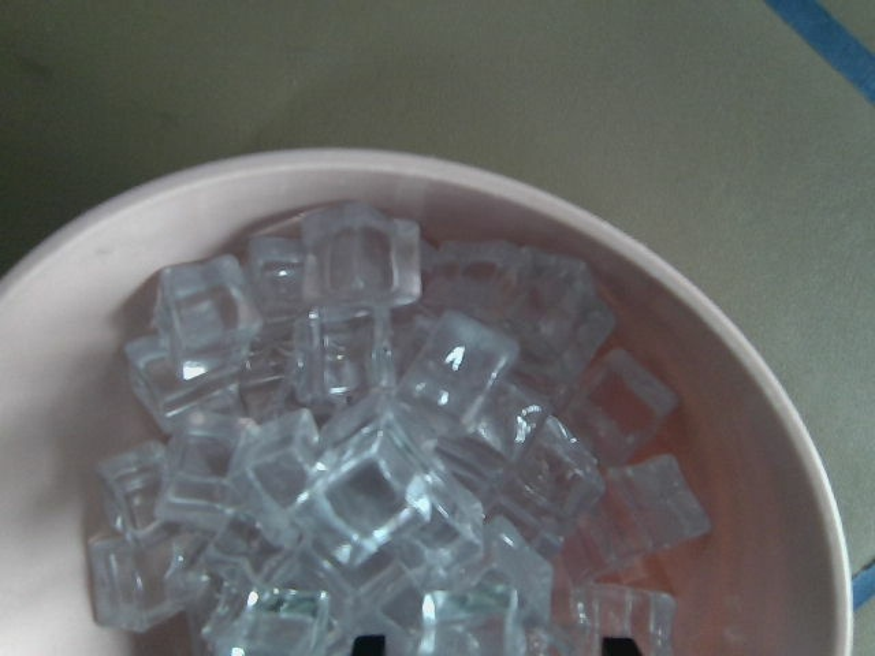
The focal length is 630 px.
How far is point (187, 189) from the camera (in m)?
0.117
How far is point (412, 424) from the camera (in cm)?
15.4
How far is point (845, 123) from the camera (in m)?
0.198
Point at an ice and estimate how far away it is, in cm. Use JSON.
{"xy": [208, 320], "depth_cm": 16.1}
